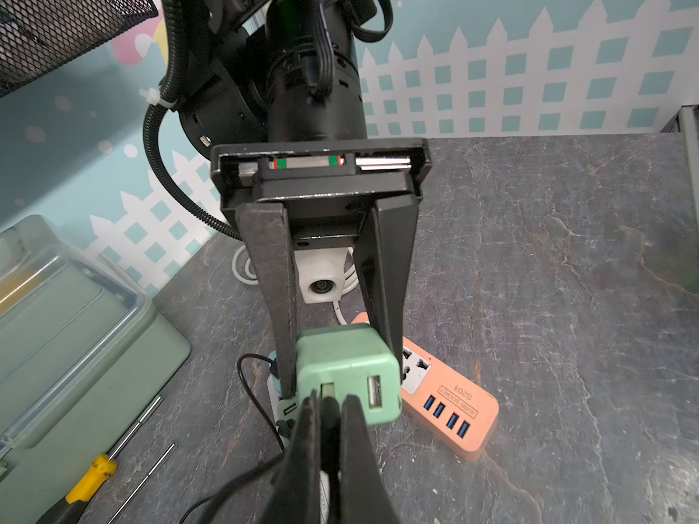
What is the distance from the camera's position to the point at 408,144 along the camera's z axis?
134 millimetres

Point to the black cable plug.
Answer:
[332,413]

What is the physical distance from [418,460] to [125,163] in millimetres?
616

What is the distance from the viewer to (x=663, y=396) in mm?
253

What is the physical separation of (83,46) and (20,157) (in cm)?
21.4

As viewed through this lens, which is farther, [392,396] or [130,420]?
[130,420]

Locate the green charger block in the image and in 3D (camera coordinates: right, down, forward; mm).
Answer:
(354, 385), at (1, 45, 116)

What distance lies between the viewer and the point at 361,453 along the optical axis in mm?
72

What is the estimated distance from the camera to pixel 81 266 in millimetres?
291

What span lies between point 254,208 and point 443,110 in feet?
2.015

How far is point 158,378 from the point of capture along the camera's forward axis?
0.375 meters

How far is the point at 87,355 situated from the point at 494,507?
40.2 centimetres

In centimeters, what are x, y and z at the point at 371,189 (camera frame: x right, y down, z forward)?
(0.9, -2.9, 12.6)

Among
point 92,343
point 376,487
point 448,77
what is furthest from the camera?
point 448,77

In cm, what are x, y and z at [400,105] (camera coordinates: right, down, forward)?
(11.0, -32.6, 64.8)

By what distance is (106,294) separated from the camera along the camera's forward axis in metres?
0.318

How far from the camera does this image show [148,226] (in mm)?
549

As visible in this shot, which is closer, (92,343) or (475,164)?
(92,343)

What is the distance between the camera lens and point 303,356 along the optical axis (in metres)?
0.120
